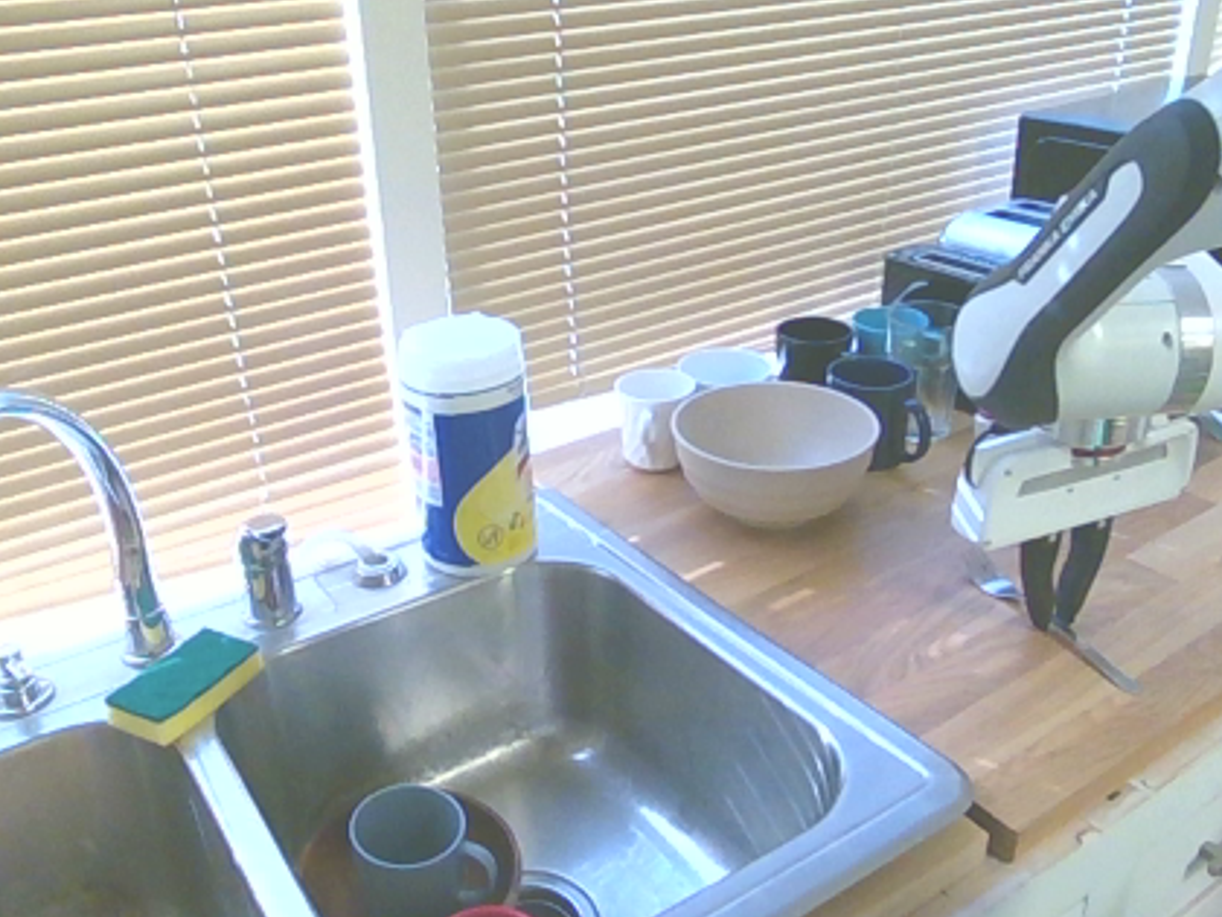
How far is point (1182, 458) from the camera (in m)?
0.860
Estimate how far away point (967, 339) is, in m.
0.705
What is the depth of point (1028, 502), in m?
0.821
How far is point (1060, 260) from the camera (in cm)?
62.1
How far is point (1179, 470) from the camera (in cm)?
86.4
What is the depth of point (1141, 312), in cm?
67.3
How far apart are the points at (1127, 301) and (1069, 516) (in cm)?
22.3
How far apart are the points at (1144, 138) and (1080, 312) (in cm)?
10.3
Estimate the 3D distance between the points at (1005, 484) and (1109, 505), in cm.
10.9
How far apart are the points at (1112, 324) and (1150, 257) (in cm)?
10.7
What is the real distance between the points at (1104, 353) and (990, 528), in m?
0.189
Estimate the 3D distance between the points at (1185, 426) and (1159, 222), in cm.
35.3
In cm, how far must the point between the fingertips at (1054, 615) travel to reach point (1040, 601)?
4.0
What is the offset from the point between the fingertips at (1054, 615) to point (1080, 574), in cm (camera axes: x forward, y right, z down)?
-1.7, 1.3, -3.5
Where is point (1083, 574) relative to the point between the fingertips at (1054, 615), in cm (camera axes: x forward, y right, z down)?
-2.0, 1.3, -3.5
